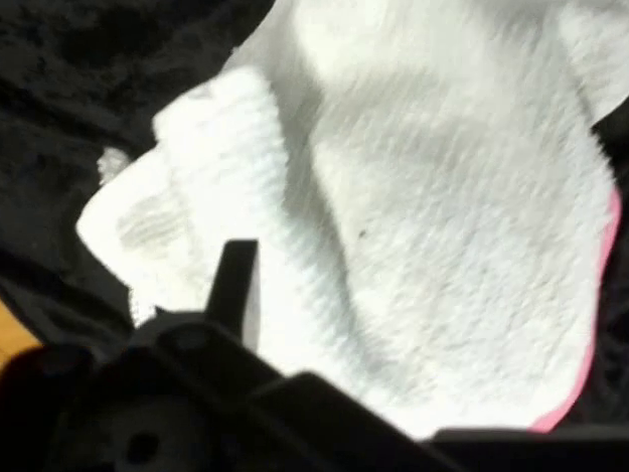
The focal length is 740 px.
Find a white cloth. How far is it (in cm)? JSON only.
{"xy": [381, 147], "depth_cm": 24.8}
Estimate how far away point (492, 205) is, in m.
0.24
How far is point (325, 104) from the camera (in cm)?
26.3
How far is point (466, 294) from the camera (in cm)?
24.6
